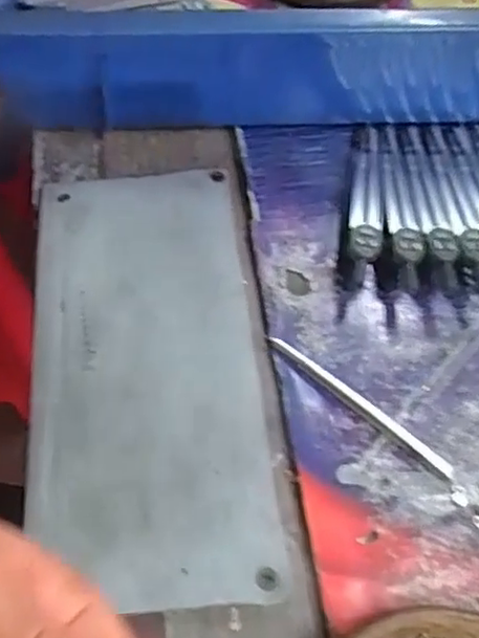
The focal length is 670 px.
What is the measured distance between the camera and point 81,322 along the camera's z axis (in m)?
0.291

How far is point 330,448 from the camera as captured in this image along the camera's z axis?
0.279 metres

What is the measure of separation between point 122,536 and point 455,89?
289 mm

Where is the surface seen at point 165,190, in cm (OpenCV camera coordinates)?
(-3.7, -6.5, 33.1)

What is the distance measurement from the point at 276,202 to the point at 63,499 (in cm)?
17.5

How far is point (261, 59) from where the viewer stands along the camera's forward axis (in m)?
0.308

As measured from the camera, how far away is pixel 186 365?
0.932ft

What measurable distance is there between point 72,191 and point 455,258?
0.185 m

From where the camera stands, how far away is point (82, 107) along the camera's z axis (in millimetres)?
337

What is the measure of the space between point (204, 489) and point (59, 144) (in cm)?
20.0

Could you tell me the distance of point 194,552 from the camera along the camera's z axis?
0.249 metres

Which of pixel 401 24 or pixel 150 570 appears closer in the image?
pixel 150 570

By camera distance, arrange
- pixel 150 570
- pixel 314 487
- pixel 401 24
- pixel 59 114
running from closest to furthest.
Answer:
pixel 150 570, pixel 314 487, pixel 401 24, pixel 59 114

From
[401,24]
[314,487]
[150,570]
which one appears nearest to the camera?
[150,570]

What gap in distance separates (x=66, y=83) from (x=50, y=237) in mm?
76

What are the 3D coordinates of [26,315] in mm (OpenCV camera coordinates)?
(-240, -4, 749)

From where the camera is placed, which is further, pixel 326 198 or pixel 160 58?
pixel 326 198

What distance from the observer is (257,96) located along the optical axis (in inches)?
13.29

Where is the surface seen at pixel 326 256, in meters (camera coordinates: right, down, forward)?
(0.042, -0.031, 0.326)

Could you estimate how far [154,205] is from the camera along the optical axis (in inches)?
12.74

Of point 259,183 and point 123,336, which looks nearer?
point 123,336

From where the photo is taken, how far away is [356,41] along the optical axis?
12.04 inches

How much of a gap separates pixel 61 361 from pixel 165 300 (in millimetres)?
52
